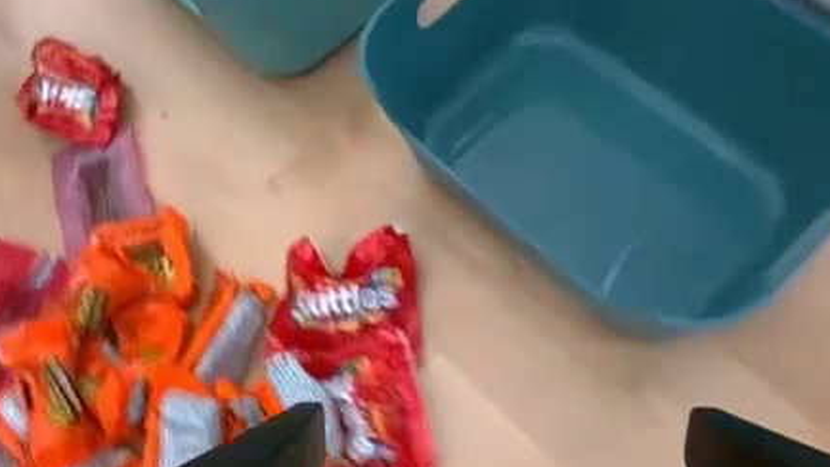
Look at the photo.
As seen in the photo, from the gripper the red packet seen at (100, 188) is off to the left.
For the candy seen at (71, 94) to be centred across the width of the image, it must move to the right.
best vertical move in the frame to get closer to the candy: up
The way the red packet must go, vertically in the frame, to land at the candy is up.
